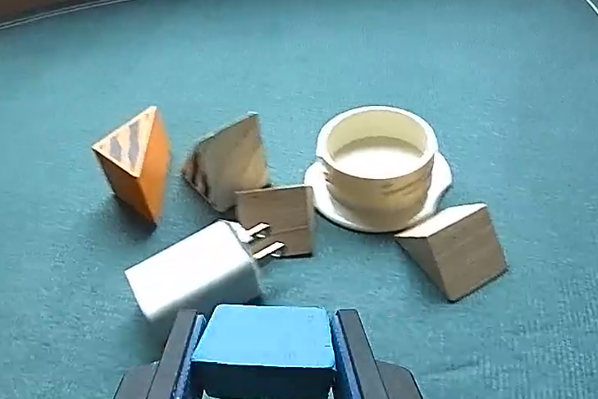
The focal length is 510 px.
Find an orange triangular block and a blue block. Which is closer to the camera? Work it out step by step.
Orange triangular block: at (134, 151), depth ≈ 22.1 cm
Blue block: at (253, 351), depth ≈ 10.6 cm
Comparison: 10.6 < 22.1
Closer to the camera: blue block
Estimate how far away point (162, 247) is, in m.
0.22
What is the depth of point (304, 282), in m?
0.19
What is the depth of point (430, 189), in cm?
20.8
